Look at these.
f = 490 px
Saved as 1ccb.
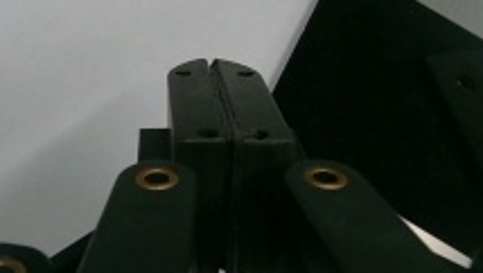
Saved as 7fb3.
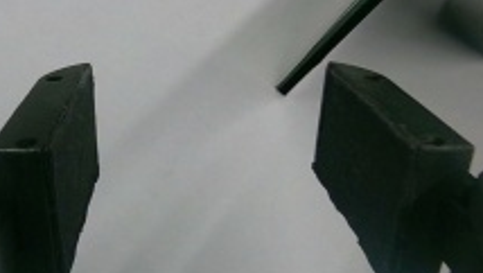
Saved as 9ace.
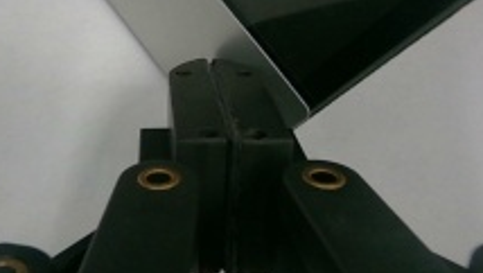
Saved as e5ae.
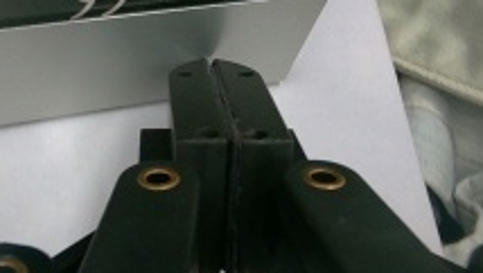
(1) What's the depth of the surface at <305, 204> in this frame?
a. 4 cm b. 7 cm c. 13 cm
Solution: b. 7 cm
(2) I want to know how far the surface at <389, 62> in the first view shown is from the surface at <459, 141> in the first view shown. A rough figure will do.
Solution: 4 cm
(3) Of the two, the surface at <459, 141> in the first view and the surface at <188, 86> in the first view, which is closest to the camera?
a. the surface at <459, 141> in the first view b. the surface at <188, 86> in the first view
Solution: b. the surface at <188, 86> in the first view
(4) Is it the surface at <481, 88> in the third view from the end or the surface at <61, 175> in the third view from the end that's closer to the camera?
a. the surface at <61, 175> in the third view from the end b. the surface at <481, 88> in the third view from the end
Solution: a. the surface at <61, 175> in the third view from the end
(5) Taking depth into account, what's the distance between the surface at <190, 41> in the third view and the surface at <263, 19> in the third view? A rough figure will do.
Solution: 2 cm
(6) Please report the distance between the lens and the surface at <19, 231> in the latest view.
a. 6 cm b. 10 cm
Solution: b. 10 cm
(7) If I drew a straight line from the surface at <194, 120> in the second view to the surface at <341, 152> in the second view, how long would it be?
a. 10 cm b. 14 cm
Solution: a. 10 cm
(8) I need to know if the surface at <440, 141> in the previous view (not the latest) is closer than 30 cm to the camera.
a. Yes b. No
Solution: a. Yes
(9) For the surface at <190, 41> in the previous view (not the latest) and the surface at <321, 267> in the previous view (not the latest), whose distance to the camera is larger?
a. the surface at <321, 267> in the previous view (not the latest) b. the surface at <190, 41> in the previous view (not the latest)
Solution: b. the surface at <190, 41> in the previous view (not the latest)
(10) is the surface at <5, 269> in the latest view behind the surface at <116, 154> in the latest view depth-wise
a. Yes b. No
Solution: b. No
